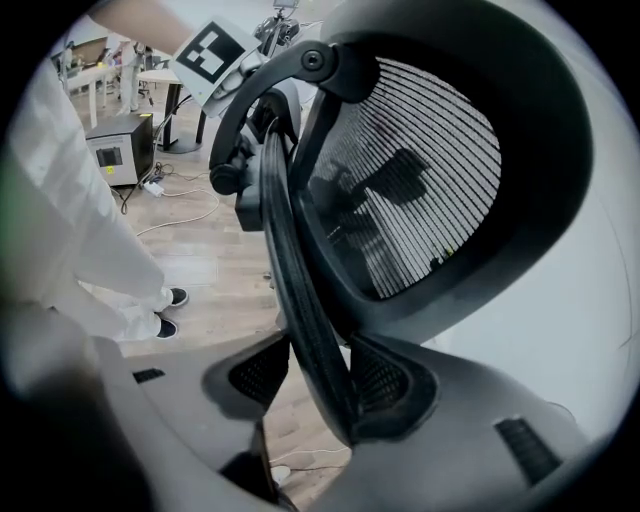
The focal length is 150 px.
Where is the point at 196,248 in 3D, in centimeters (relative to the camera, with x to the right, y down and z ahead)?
(-86.0, -5.1, 86.7)

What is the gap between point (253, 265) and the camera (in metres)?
1.07

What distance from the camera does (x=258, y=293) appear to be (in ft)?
3.26

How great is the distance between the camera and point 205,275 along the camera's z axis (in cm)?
83.4

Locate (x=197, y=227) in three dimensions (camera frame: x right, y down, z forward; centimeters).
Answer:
(-92.4, -21.3, 93.2)

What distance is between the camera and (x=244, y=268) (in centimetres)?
101.9

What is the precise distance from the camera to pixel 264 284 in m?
1.05

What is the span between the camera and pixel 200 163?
1.19 m

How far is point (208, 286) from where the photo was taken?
81.7 centimetres

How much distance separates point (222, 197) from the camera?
3.871 feet

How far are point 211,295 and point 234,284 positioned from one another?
16.6 cm

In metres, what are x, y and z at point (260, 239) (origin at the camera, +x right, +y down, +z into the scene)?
(-0.511, -0.138, 1.214)

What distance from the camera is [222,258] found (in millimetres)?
954

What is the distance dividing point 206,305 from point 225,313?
126 millimetres
